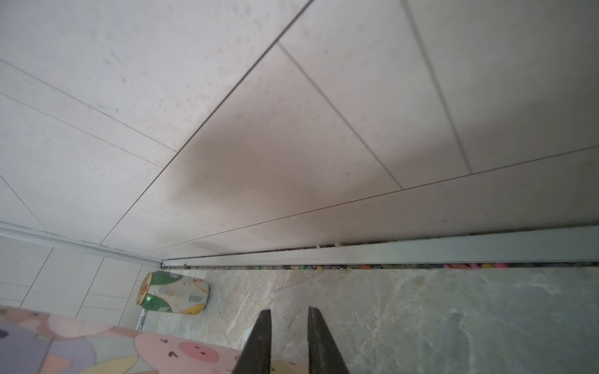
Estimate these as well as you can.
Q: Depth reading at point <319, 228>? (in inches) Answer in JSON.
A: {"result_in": 8.6}
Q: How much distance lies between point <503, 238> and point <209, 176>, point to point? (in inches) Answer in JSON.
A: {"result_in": 8.8}
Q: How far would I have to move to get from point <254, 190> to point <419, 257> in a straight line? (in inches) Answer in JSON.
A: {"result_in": 6.3}
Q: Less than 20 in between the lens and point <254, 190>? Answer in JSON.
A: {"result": true}
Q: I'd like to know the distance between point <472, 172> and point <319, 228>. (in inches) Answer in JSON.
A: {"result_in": 5.3}
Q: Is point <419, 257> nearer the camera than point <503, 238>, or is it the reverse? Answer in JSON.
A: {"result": "point <503, 238>"}
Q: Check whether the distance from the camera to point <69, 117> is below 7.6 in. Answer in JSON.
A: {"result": true}
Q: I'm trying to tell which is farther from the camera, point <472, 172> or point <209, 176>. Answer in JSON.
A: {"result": "point <209, 176>"}
